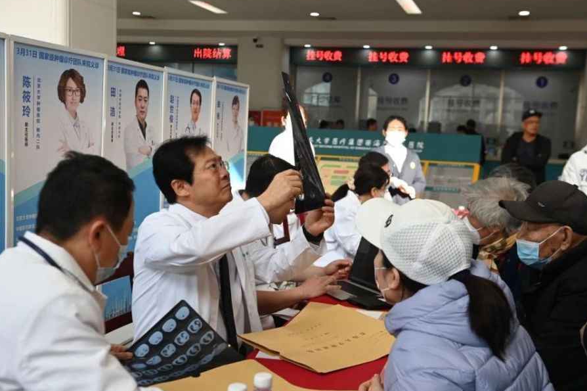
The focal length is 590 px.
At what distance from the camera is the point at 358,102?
13.2 meters

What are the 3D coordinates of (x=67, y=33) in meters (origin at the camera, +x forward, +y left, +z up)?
(4.04, 1.55, 1.11)

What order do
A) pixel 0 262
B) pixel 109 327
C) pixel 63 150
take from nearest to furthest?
pixel 0 262, pixel 109 327, pixel 63 150

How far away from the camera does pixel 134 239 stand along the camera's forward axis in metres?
3.88

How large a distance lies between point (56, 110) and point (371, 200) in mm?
1831

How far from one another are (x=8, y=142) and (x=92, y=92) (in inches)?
28.0

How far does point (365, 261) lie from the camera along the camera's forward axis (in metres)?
2.71

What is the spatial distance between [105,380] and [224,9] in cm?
1000

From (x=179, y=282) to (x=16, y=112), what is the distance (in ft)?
4.91

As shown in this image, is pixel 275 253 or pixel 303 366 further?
pixel 275 253

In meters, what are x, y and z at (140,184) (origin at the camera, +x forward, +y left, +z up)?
(3.85, 1.00, 0.07)

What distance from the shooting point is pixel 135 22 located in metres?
11.9

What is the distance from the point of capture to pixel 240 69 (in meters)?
12.0

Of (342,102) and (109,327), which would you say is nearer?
(109,327)

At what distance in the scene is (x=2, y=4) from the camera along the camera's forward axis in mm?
4023

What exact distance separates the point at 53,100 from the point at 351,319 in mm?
1957

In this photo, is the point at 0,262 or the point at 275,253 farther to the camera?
the point at 275,253

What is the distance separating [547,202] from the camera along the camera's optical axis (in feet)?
7.07

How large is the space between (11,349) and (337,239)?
278 cm

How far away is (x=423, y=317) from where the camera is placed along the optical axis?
1.30m

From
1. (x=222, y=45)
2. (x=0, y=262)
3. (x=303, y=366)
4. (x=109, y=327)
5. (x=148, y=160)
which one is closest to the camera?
(x=0, y=262)

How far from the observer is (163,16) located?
11451 mm

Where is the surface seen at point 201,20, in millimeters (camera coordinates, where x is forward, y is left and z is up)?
(11552, 1795, 3424)
